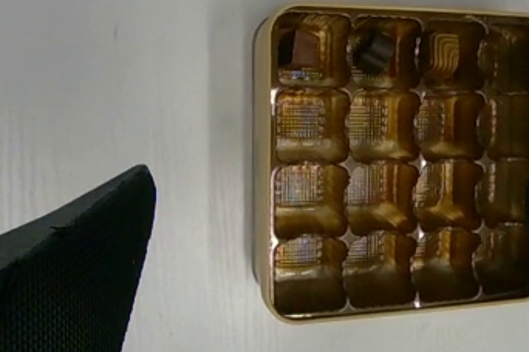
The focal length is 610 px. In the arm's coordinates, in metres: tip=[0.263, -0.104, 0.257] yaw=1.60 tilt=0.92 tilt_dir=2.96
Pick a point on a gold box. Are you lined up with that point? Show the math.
Gold box: pixel (406, 161)
Going straight down, the gripper lands at: (239, 143)
Gap right in the picture ≈ 0.105 m
Gap up in the picture ≈ -0.012 m
Picture right, in the arm's axes = (cos(yaw), sin(yaw)) = (cos(1.60), sin(1.60)) = (-0.029, 1.000)
Picture up, in the arm's axes = (-sin(yaw), cos(yaw)) = (-1.000, -0.029)
Move = gap right × picture right + gap up × picture up = 0.105 × (-0.029, 1.000) + (-0.012) × (-1.000, -0.029) = (0.009, 0.105) m
New position = tip + move = (0.263, -0.104) + (0.009, 0.105) = (0.272, 0.001) m
Length of the move = √(0.009² + 0.105²) = 0.105 m
Lined up (within 0.02 m)? 0.105 ≥ 0.02, so no
